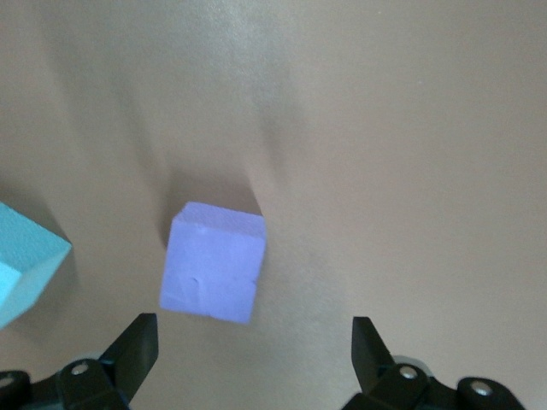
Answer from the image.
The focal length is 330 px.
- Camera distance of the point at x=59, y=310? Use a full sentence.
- The camera sees the point at x=59, y=310 at a depth of 26.5 cm.
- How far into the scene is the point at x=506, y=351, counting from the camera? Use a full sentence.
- In this image, the depth of the point at x=506, y=351 is roughly 30.5 cm.
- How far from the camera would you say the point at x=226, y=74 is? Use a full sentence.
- The distance from the camera to the point at x=226, y=74 is 23.9 cm.
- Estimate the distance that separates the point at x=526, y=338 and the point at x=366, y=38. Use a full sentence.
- In the real scene, the point at x=526, y=338 and the point at x=366, y=38 are separated by 30.3 cm, point to point.
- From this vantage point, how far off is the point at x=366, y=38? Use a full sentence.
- Looking through the camera, the point at x=366, y=38 is about 24.1 cm away.
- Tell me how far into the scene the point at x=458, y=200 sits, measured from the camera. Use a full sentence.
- The point at x=458, y=200 lies at roughly 27.2 cm from the camera.
